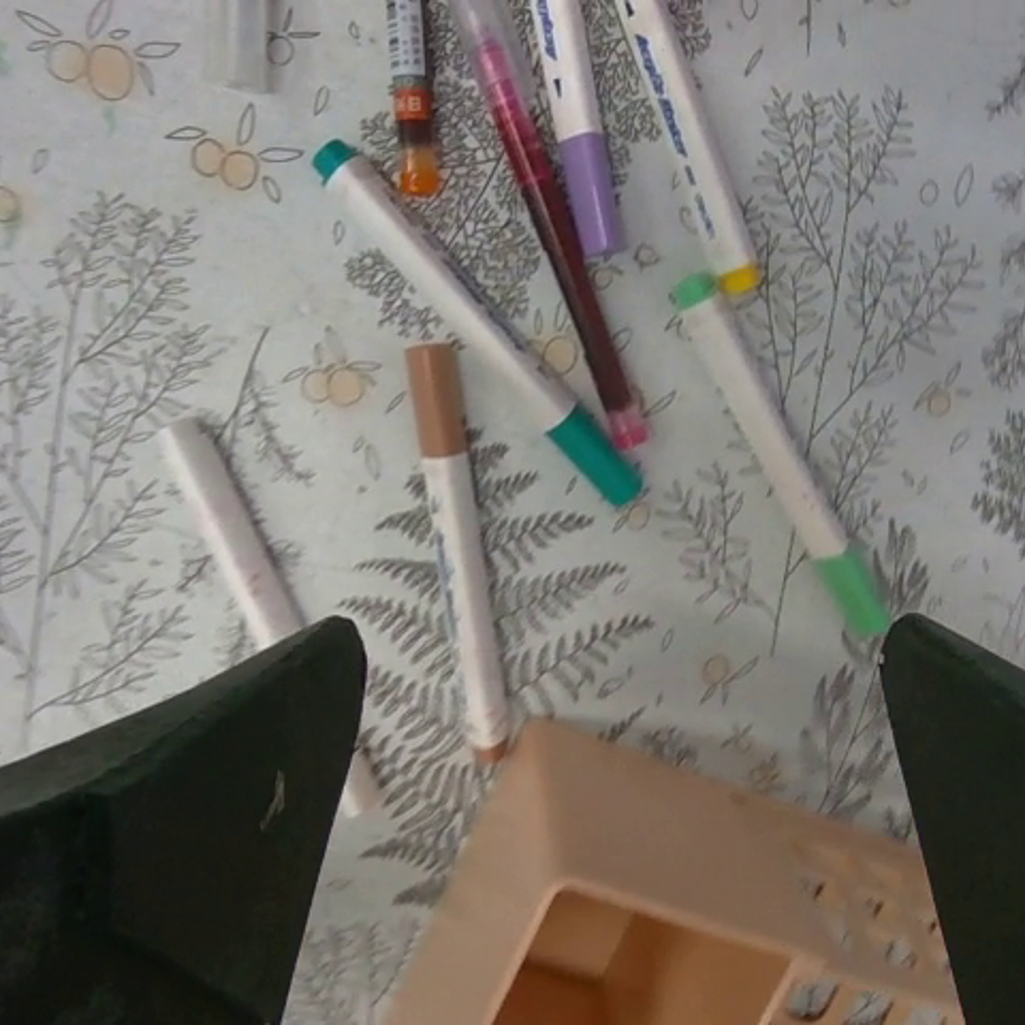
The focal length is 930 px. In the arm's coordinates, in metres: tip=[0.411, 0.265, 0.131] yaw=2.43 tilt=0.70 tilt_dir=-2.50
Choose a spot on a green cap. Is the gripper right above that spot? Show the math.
Green cap: pixel (581, 438)
Spot straight below the gripper: (551, 503)
Offset right in the image ~ 0.008 m
Offset up in the image ~ 0.020 m
Image right, in the arm's axes = (cos(yaw), sin(yaw)) = (cos(2.43), sin(2.43)) = (-0.757, 0.653)
Image up, in the arm's axes = (-sin(yaw), cos(yaw)) = (-0.653, -0.757)
Move = offset right * image right + offset up * image up = 0.008 * (-0.757, 0.653) + 0.020 * (-0.653, -0.757) = (-0.019, -0.010) m
Goal = tip + move = (0.411, 0.265) + (-0.019, -0.010) = (0.392, 0.255) m
Length of the move = sqrt((-0.019)**2 + (-0.010)**2) = 0.021 m
Lined up (within 0.02 m)? 0.021 >= 0.02, so no
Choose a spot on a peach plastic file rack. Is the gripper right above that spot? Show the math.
Peach plastic file rack: pixel (665, 902)
Spot straight below the gripper: (551, 503)
Offset right in the image ~ 0.016 m
Offset up in the image ~ -0.076 m
Image right, in the arm's axes = (cos(yaw), sin(yaw)) = (cos(2.43), sin(2.43)) = (-0.757, 0.653)
Image up, in the arm's axes = (-sin(yaw), cos(yaw)) = (-0.653, -0.757)
Move = offset right * image right + offset up * image up = 0.016 * (-0.757, 0.653) + (-0.076) * (-0.653, -0.757) = (0.038, 0.068) m
Goal = tip + move = (0.411, 0.265) + (0.038, 0.068) = (0.449, 0.333) m
Length of the move = sqrt(0.038**2 + 0.068**2) = 0.078 m
Lined up (within 0.02 m)? 0.078 >= 0.02, so no
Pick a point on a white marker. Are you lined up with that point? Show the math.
White marker: pixel (223, 522)
Spot straight below the gripper: (551, 503)
Offset right in the image ~ -0.089 m
Offset up in the image ~ 0.000 m
Image right, in the arm's axes = (cos(yaw), sin(yaw)) = (cos(2.43), sin(2.43)) = (-0.757, 0.653)
Image up, in the arm's axes = (-sin(yaw), cos(yaw)) = (-0.653, -0.757)
Move = offset right * image right + offset up * image up = -0.089 * (-0.757, 0.653) + 0.000 * (-0.653, -0.757) = (0.067, -0.058) m
Goal = tip + move = (0.411, 0.265) + (0.067, -0.058) = (0.478, 0.207) m
Length of the move = sqrt(0.067**2 + (-0.058)**2) = 0.089 m
Lined up (within 0.02 m)? 0.089 >= 0.02, so no
